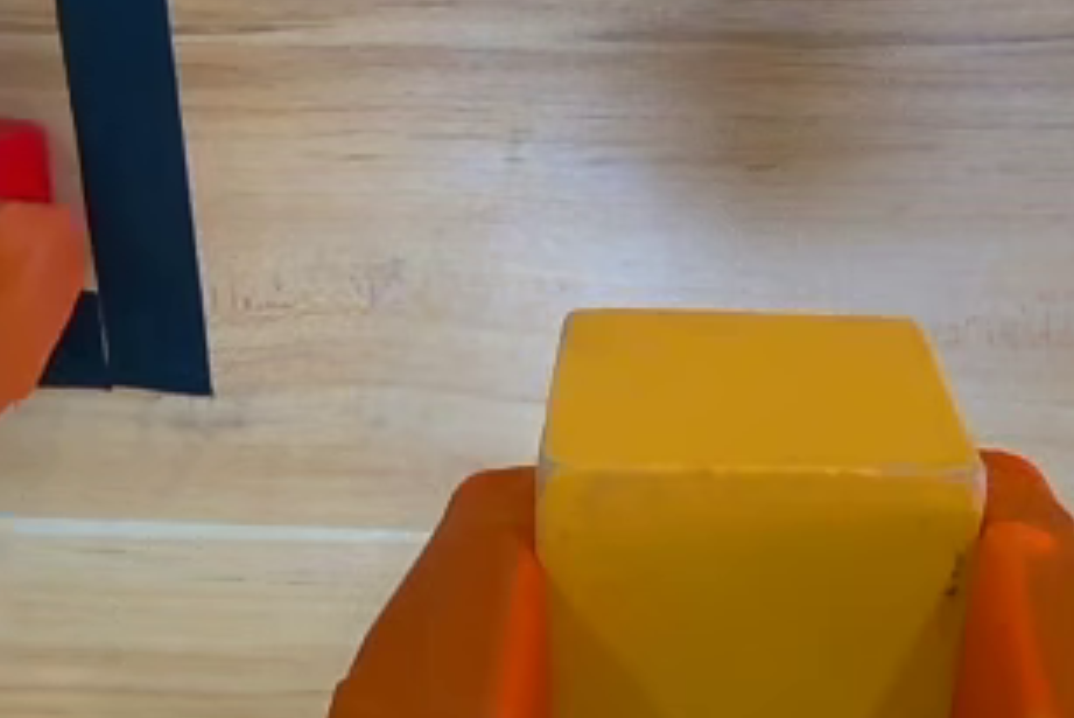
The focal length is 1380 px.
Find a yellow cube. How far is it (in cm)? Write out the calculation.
Pixel: (760, 485)
Edges: (547, 572), (963, 572)
Apparent size = 963 - 547 = 416 px
Physical size: about 3.8 cm
Distance from the camera = focal length * physical size / apparent size = 1380 * 3.8 / 416 = 12.6 cm
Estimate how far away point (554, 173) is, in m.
0.244
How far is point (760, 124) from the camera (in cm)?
23.9
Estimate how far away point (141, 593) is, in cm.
28.1
